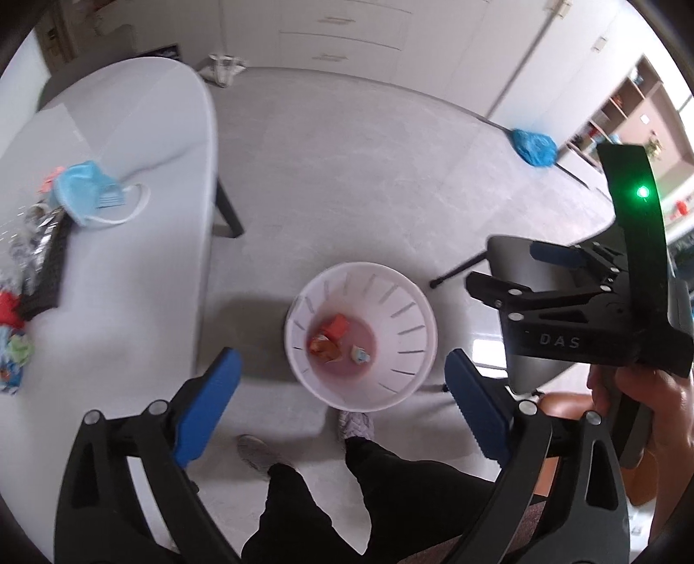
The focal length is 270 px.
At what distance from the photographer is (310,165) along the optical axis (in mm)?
1175

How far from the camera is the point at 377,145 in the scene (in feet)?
4.206

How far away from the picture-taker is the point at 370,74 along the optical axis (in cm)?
142.5

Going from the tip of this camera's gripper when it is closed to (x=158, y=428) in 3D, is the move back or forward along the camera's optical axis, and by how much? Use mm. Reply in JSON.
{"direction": "back", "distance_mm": 72}

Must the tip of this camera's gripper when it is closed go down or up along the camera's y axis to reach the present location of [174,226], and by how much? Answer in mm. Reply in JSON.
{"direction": "up", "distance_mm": 87}

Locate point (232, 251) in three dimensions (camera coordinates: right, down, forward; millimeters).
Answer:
(-435, -126, 990)

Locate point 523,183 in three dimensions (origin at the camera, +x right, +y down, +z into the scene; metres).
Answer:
(1.242, -0.686, 1.433)

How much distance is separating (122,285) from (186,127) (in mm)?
205

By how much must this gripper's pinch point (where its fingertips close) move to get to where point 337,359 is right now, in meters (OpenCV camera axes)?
(-0.012, 0.152, 0.504)

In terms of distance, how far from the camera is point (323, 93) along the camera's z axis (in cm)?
138.2

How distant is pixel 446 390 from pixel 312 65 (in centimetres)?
207.4

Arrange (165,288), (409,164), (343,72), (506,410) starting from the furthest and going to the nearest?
(343,72) → (409,164) → (165,288) → (506,410)

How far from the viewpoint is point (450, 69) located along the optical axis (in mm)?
1240

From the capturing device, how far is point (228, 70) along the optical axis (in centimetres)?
129.0

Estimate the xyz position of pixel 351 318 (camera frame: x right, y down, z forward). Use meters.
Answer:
(0.024, 0.088, 0.672)

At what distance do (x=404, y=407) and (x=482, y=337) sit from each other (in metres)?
0.465

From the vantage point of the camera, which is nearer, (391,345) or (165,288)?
(165,288)

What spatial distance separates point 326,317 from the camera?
0.629m

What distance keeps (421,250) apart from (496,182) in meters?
0.814

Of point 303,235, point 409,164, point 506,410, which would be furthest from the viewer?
point 409,164

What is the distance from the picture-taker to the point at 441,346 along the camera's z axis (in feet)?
3.273

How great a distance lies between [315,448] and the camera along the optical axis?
2.655 feet

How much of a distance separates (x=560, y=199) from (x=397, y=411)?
196.8 centimetres

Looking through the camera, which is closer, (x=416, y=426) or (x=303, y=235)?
(x=416, y=426)

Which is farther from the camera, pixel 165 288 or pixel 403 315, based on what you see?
pixel 403 315

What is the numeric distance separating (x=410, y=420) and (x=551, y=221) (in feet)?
5.205

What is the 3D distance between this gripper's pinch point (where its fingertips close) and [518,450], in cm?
9.4
